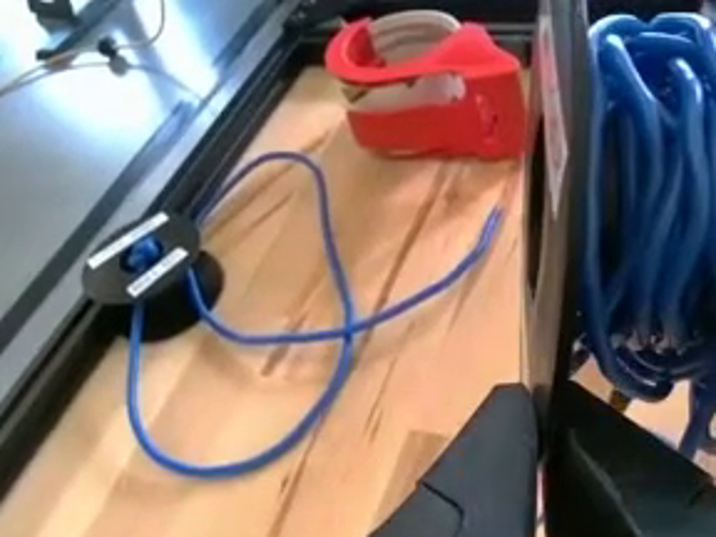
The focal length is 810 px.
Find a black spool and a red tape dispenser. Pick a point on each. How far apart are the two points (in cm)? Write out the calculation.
Black spool: pixel (125, 284), depth ≈ 42.7 cm
Red tape dispenser: pixel (428, 78), depth ≈ 46.0 cm
Gap in the image plane ≈ 20.0 cm
Depth gap = 46.0 − 42.7 = 3.3 cm
Total distance = √(gap in the image plane² + depth gap²) = √(20.0² + 3.3²) = 20.3 cm
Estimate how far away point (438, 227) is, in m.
0.458
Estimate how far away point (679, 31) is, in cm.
11.4
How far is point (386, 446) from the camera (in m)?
0.367
